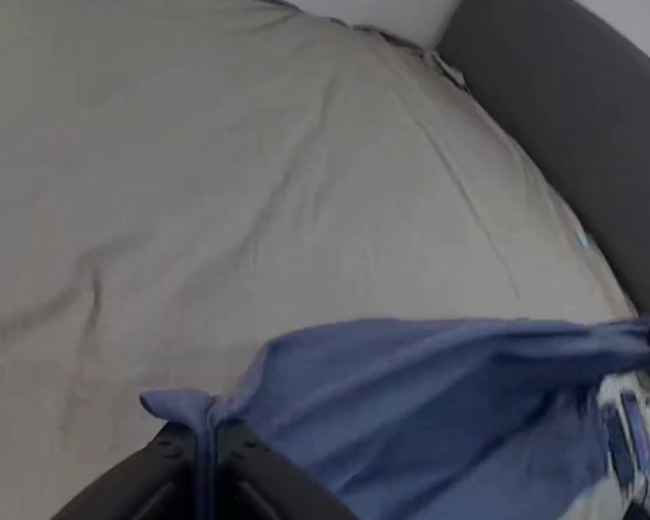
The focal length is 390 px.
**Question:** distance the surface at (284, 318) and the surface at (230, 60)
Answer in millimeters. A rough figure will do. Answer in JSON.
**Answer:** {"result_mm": 502}

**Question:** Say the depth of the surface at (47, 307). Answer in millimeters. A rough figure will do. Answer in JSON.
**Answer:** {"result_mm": 233}

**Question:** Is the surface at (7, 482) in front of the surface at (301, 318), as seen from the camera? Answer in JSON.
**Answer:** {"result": true}

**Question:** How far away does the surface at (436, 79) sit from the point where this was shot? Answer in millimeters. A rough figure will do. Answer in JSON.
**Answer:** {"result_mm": 1158}

